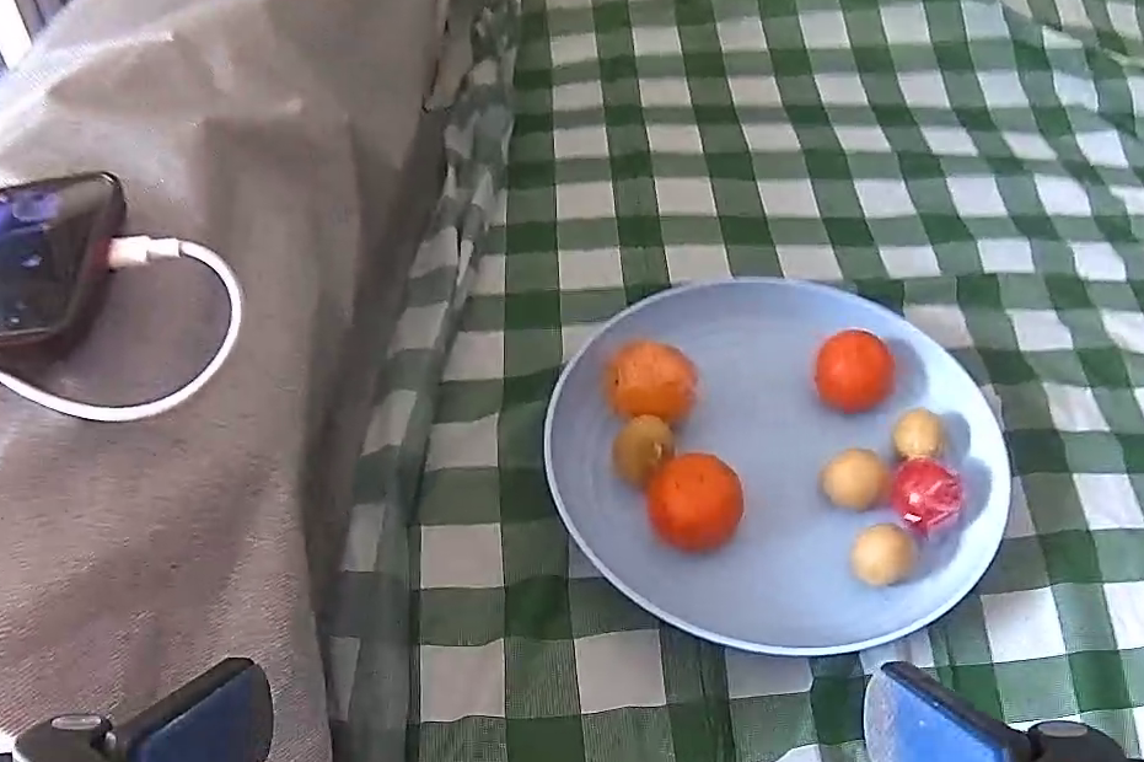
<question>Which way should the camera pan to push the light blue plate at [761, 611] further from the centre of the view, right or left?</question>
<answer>Left</answer>
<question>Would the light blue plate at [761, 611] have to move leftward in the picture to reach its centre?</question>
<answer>Yes</answer>
